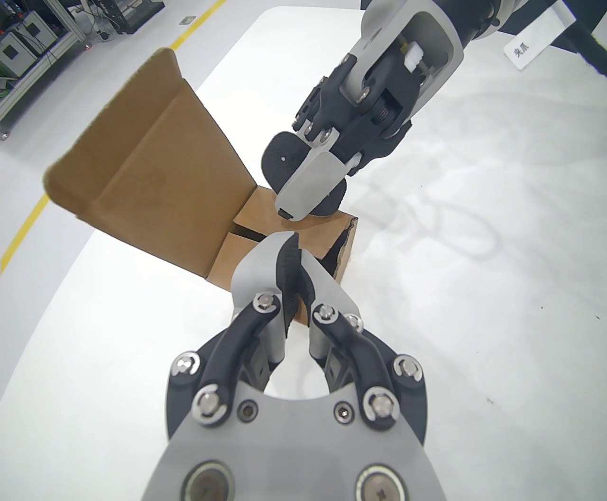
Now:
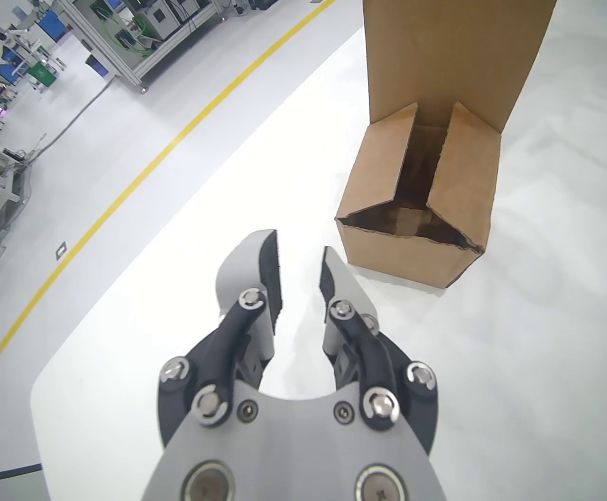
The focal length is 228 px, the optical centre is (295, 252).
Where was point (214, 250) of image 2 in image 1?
[94, 348]
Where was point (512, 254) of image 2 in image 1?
[359, 289]
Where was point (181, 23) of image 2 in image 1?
[38, 56]
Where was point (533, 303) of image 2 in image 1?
[381, 328]
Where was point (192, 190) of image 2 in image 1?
[83, 242]
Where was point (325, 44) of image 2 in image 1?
[202, 67]
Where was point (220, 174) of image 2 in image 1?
[85, 257]
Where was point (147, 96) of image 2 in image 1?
[9, 142]
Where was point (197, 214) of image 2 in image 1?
[67, 309]
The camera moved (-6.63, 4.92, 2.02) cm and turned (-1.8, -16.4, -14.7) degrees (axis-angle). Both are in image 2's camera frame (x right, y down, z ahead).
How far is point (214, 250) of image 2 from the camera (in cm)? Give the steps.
Same point in image 1: (94, 348)
Lens distortion: too large to triangulate
Depth by eye ≈ 27.6 cm
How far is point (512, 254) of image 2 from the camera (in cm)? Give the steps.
Same point in image 1: (359, 289)
Lens distortion: too large to triangulate
Depth by eye ≈ 17.5 cm
